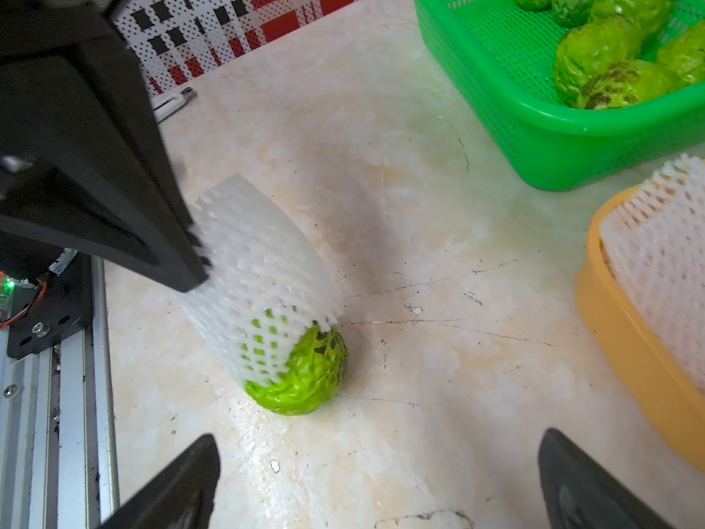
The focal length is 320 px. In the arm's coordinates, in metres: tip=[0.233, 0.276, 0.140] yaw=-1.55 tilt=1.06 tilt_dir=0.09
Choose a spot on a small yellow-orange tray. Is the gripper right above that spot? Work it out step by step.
Small yellow-orange tray: pixel (647, 368)
Going straight down, the gripper lands at: (401, 481)
Offset right in the image ≈ 0.139 m
Offset up in the image ≈ 0.047 m
Image right, in the arm's axes = (cos(yaw), sin(yaw)) = (cos(-1.55), sin(-1.55)) = (0.021, -1.000)
Image up, in the arm's axes = (-sin(yaw), cos(yaw)) = (1.000, 0.021)
Move = offset right × image right + offset up × image up = 0.139 × (0.021, -1.000) + 0.047 × (1.000, 0.021) = (0.050, -0.138) m
Goal = tip + move = (0.233, 0.276) + (0.050, -0.138) = (0.283, 0.138) m
Distance to move = √(0.050² + (-0.138)²) = 0.147 m
Lined up (within 0.02 m)? 0.147 ≥ 0.02, so no
